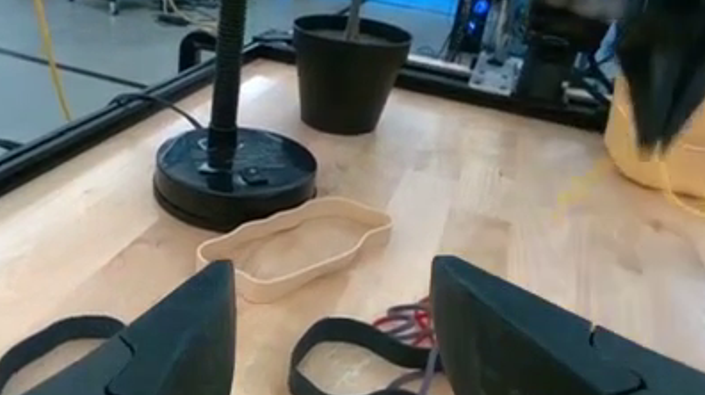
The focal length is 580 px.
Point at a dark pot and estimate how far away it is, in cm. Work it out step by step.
Position in the image: (346, 68)
Endpoints: (298, 74), (397, 74)
Span in pixels = 397 - 298 = 99 px
Real span: about 9.7 cm
Depth = focal length * real span / span in pixels = 580 * 9.7 / 99 = 56.8 cm
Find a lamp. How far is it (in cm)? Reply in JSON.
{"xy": [234, 177], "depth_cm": 42.0}
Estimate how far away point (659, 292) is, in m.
0.392
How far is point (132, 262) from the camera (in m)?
0.363
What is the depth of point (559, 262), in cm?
41.4
